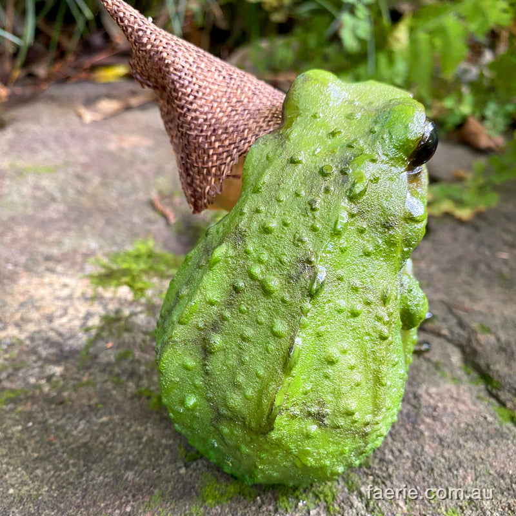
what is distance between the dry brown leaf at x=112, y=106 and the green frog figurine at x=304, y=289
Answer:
270 millimeters
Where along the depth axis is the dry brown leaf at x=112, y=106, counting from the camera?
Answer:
It's roughly 416 millimeters from the lens.
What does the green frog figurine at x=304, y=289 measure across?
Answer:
About 67 millimeters across.
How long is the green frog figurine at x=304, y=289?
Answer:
I make the green frog figurine at x=304, y=289 about 116 millimeters.
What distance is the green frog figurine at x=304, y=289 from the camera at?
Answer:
That's 187 millimeters.
